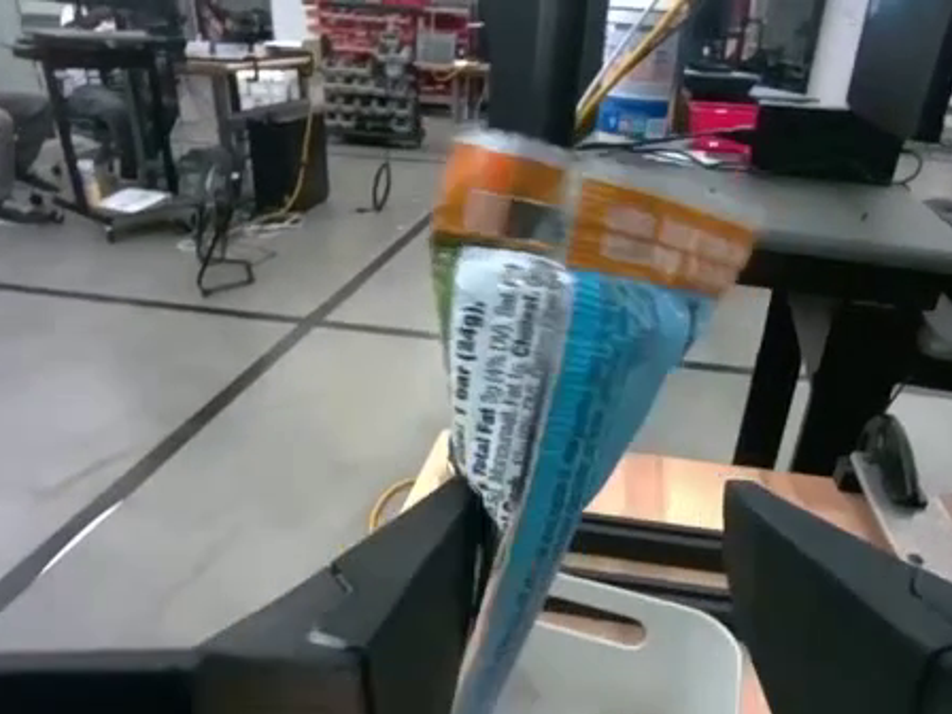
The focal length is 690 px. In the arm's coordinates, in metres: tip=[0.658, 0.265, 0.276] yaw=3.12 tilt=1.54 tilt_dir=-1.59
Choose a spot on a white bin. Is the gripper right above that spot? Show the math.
White bin: at (666, 681)
Spot straight below the gripper: (600, 509)
Offset right in the picture ≈ 0.048 m
Offset up in the picture ≈ 0.140 m, ignoring height (the point only appears below the landing spot because of the viewpoint)
Picture right, in the arm's axes = (cos(yaw), sin(yaw)) = (cos(3.12), sin(3.12)) = (-1.000, 0.022)
Picture up, in the arm's axes = (-sin(yaw), cos(yaw)) = (-0.022, -1.000)
Move = offset right × picture right + offset up × picture up = 0.048 × (-1.000, 0.022) + 0.140 × (-0.022, -1.000) = (-0.051, -0.139) m
Target = tip + move = (0.658, 0.265) + (-0.051, -0.139) = (0.607, 0.126) m
Distance to move = √((-0.051)² + (-0.139)²) = 0.148 m
Lined up (within 0.02 m)? 0.148 ≥ 0.02, so no
